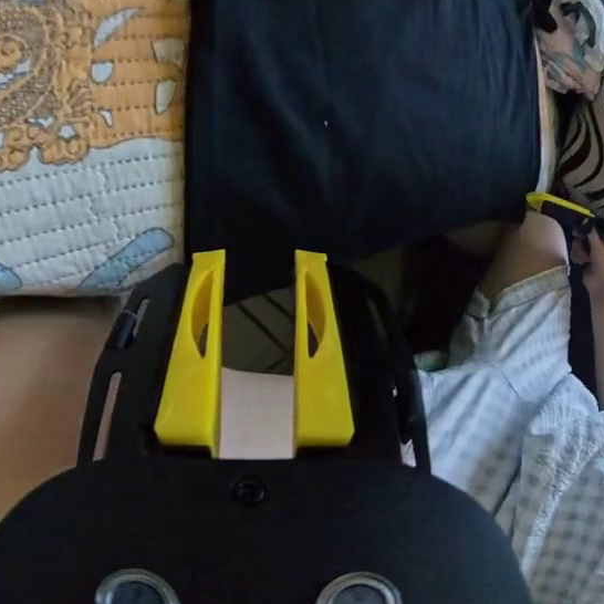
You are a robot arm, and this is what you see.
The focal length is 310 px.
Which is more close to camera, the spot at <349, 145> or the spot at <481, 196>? spot at <349, 145>
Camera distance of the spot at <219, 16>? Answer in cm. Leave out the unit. 12
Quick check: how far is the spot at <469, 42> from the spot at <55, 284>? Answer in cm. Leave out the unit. 44
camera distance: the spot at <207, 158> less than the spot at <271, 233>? Yes
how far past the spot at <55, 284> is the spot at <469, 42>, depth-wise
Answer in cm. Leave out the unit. 11
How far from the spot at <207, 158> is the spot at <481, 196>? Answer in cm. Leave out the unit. 36
